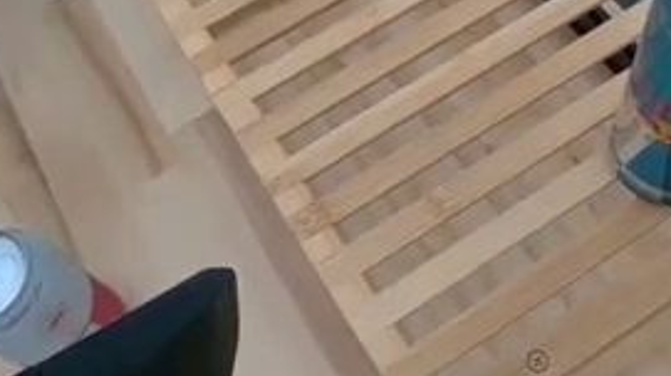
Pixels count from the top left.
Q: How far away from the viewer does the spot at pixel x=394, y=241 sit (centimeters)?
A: 36.2 centimeters
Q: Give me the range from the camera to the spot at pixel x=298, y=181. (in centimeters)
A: 38.3 centimeters
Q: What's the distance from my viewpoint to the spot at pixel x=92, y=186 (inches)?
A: 23.6 inches
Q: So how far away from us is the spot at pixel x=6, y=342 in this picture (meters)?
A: 0.447 meters
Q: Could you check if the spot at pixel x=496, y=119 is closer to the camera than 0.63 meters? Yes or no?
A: yes
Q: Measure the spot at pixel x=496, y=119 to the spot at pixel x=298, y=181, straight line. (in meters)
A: 0.099 meters
